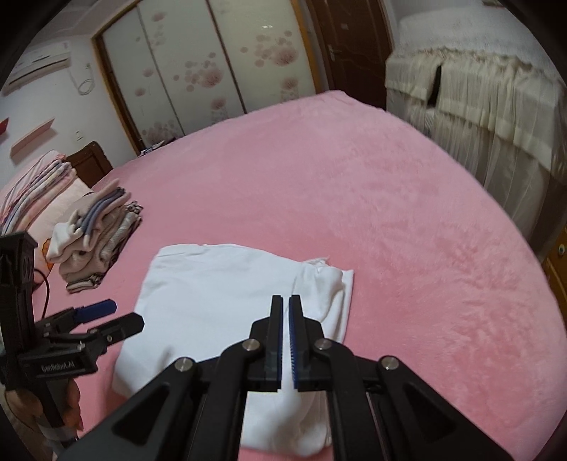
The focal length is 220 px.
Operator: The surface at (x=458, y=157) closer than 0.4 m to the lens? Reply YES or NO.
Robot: NO.
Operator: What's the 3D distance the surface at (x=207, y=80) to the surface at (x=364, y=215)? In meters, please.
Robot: ~2.138 m.
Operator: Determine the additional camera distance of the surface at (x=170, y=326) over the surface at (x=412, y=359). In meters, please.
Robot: ~0.078 m.
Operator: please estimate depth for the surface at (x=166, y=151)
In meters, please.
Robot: ~1.180 m.
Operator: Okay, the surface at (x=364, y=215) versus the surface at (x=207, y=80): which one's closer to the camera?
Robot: The surface at (x=364, y=215).
